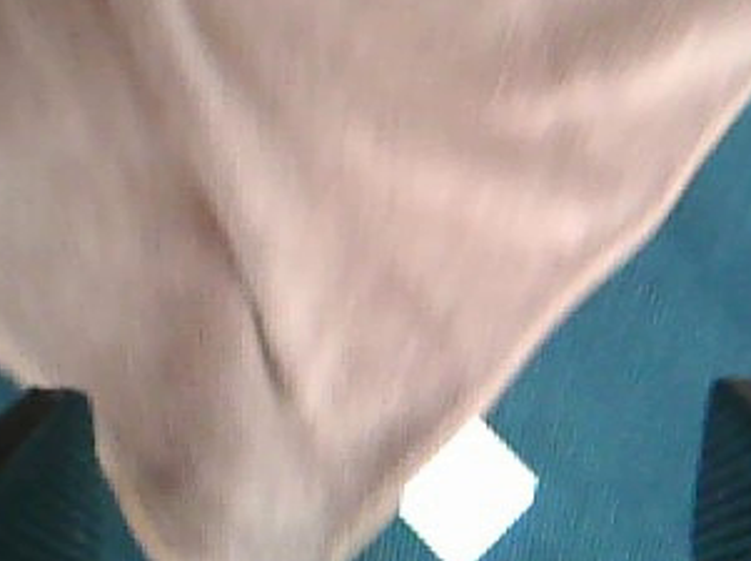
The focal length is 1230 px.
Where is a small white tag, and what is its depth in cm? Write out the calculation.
Location: (475, 489)
Endpoints: (424, 539), (512, 451)
Size in the image = sqrt((512 - 424)^2 + (539 - 451)^2) = 124 px
Physical size: about 3.1 cm
Distance from the camera = focal length * physical size / size in the image = 1230 * 3.1 / 124 = 30.8 cm
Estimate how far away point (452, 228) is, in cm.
29.1
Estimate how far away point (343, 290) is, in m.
0.288
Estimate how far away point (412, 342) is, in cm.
29.6
